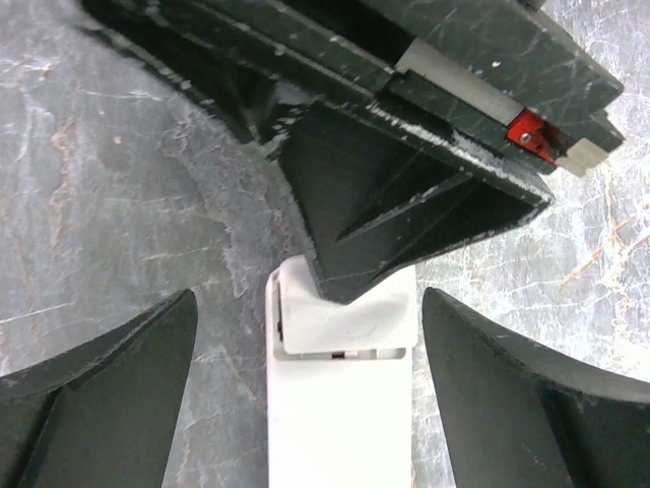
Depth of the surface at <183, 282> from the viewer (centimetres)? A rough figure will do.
About 17 cm.

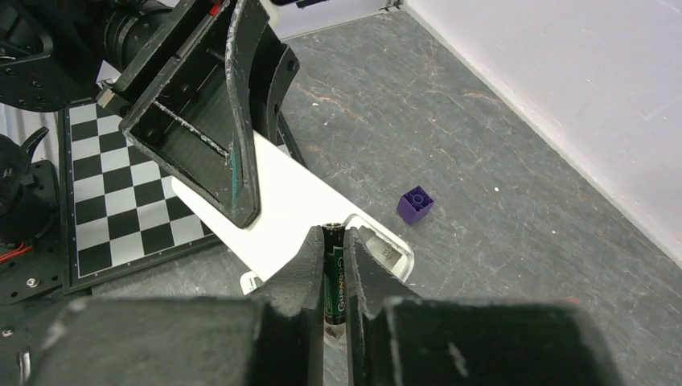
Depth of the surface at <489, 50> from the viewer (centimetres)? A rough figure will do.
About 66 cm.

